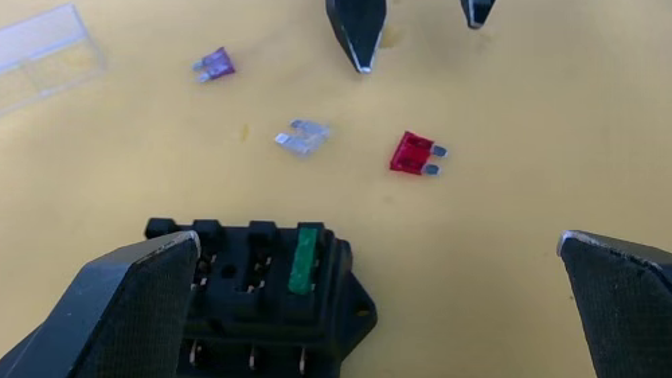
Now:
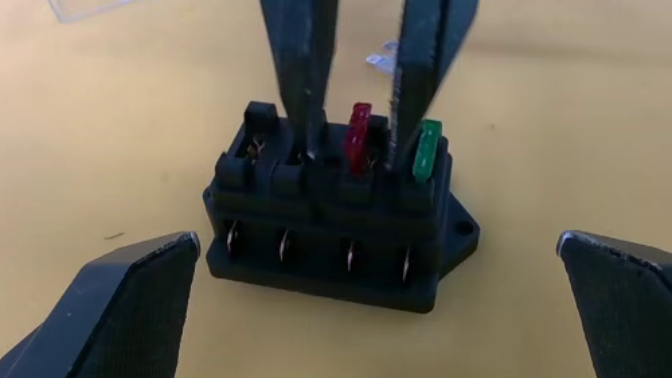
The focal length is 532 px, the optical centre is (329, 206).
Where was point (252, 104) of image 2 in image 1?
[151, 221]
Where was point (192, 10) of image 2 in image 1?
[111, 99]
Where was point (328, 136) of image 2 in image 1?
[226, 242]
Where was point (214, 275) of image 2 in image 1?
hidden
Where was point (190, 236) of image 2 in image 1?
on the gripper
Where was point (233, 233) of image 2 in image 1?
hidden
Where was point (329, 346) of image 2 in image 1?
out of view
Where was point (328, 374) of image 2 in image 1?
out of view
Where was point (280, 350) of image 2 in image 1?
out of view
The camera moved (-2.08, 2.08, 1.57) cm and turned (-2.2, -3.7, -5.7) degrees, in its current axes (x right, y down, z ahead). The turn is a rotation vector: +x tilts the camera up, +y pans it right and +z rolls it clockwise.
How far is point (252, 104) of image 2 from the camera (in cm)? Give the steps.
Same point in image 1: (151, 221)
Lens distortion: small
Corrected for the turn = (151, 221) rotated by (2.2, 3.7, 5.7) degrees = (189, 185)
Parallax in y = 185 - 104 = 81 px
Pixels from centre = 185 - 206 = -21 px
Depth = (focal length · move down - pixels from centre · move ahead) / parallax = (532 · 2.08 - (-21) · 1.57) / 81 = (1106.56 - (-32.97)) / 81 = 1139.53 / 81 = 14.1 cm
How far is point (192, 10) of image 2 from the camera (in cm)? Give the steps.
Same point in image 1: (111, 99)
Lens distortion: small
Corrected for the turn = (111, 99) rotated by (2.2, 3.7, 5.7) degrees = (161, 61)
Parallax in y = 61 - 10 = 51 px
Pixels from centre = 61 - 206 = -145 px
Depth = (focal length · move down - pixels from centre · move ahead) / parallax = (532 · 2.08 - (-145) · 1.57) / 51 = (1106.56 - (-227.65)) / 51 = 1334.21 / 51 = 26.2 cm
